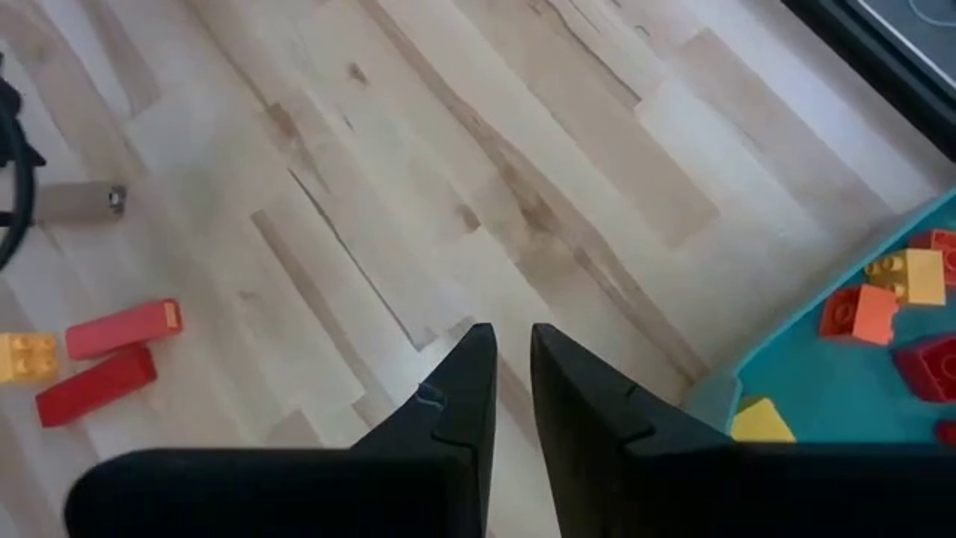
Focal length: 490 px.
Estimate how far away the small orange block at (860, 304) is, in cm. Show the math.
True size ≈ 3.4 cm
Edge pixels: (856, 342), (863, 284)
Size in the image = √((863 - 856)² + (342 - 284)²) = 58 px
Distance from the camera = focal length × true size / size in the image = 490 × 3.4 / 58 = 28.7 cm
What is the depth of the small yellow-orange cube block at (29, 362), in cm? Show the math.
True size ≈ 3.2 cm
Edge pixels: (29, 334), (29, 381)
Size in the image = 381 - 334 = 47 px
Distance from the camera = focal length × true size / size in the image = 490 × 3.2 / 47 = 33.4 cm
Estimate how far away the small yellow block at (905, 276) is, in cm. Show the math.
True size ≈ 3.1 cm
Edge pixels: (905, 250), (905, 304)
Size in the image = 304 - 250 = 54 px
Distance from the camera = focal length × true size / size in the image = 490 × 3.1 / 54 = 28.1 cm
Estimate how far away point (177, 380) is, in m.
0.34
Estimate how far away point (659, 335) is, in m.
0.32
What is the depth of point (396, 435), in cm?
6.0
